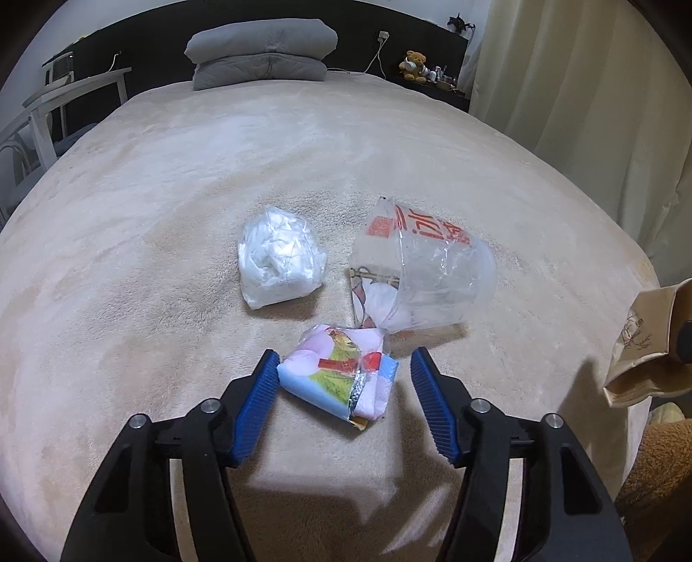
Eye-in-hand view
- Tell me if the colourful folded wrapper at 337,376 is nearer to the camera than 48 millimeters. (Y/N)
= N
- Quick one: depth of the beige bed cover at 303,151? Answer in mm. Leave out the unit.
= 286
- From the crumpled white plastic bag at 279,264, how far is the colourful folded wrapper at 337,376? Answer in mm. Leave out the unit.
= 63
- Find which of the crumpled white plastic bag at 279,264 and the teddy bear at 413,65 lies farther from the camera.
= teddy bear
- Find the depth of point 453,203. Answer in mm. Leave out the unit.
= 258
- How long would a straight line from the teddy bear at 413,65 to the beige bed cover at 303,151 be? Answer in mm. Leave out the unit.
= 1779
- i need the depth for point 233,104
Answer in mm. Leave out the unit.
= 486
